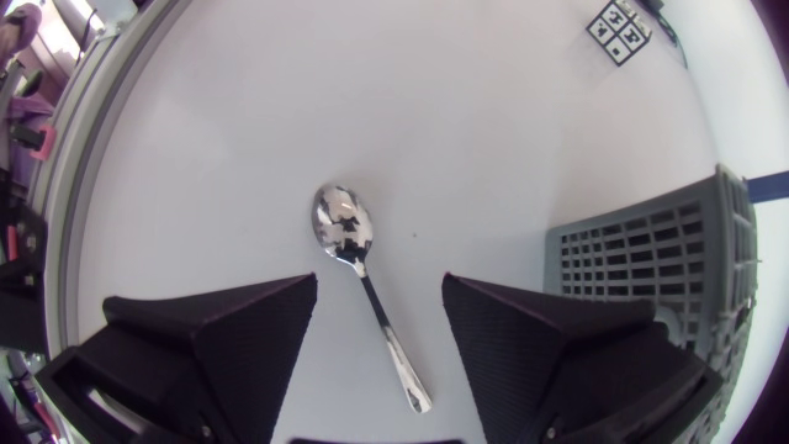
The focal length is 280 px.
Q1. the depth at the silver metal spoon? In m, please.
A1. 0.141 m

